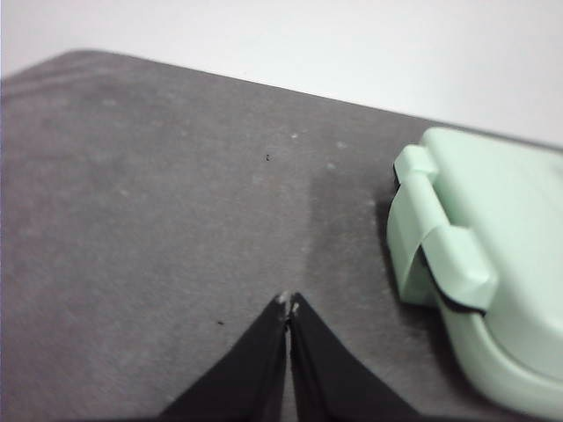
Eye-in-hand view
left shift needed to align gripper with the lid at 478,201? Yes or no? No
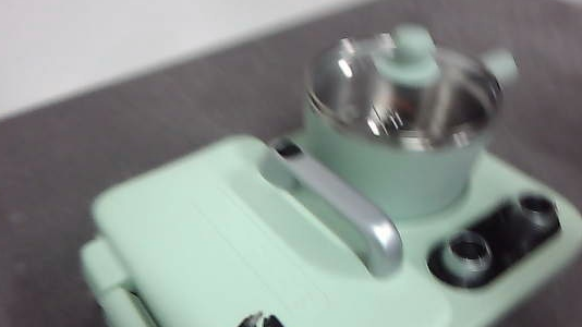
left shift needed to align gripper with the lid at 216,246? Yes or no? Yes
